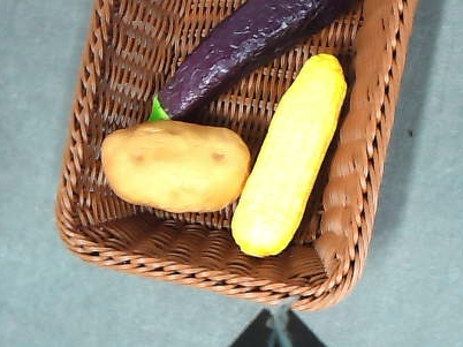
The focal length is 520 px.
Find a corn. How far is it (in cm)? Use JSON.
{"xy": [291, 155], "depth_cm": 31.5}
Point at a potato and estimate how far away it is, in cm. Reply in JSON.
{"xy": [176, 167], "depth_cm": 30.6}
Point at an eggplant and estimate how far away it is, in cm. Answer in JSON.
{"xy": [252, 36], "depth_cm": 32.7}
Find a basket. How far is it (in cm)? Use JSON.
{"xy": [241, 118], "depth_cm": 36.3}
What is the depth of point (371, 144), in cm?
29.8
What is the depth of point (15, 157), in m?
0.396
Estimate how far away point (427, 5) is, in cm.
36.0
